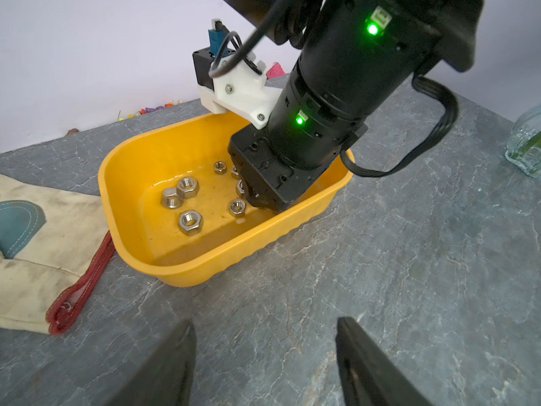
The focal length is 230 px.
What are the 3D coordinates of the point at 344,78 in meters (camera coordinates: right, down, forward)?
(0.038, -0.060, 0.118)

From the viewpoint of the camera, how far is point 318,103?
0.132 m

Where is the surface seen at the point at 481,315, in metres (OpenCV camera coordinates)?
(0.208, 0.104, 0.233)

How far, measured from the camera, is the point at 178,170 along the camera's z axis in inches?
11.54

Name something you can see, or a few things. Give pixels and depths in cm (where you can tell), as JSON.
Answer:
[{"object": "white bracket", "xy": [241, 94], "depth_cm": 17.5}, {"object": "thick black cable", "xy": [449, 112]}]

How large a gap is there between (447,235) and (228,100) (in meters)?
0.294

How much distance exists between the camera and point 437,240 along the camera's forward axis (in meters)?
0.280

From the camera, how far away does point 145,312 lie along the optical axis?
8.14 inches

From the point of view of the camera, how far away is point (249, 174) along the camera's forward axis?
177 mm

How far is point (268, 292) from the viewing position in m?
0.227

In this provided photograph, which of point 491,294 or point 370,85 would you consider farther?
point 491,294

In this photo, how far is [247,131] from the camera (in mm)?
171

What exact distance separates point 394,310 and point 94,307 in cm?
28.3

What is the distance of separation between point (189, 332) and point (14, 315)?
210 mm

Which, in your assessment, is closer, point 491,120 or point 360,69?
point 360,69

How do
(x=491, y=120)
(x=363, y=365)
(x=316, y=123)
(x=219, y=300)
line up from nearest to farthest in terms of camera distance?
1. (x=363, y=365)
2. (x=316, y=123)
3. (x=219, y=300)
4. (x=491, y=120)

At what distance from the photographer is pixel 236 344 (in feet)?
0.654

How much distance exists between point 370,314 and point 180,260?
0.196m
